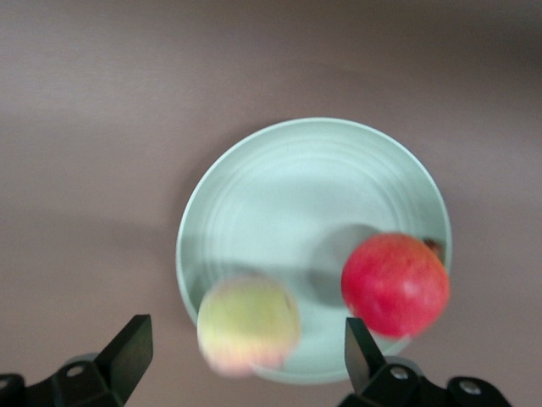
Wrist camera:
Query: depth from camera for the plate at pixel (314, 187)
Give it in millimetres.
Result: approximately 285 mm
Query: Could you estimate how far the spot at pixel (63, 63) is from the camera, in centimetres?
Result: approximately 26.0 cm
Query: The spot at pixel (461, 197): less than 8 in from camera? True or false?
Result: false
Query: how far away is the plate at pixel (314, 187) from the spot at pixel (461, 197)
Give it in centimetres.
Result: approximately 13.7 cm
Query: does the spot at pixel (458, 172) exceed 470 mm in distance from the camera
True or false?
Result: false
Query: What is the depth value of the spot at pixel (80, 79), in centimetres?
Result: approximately 26.3 cm
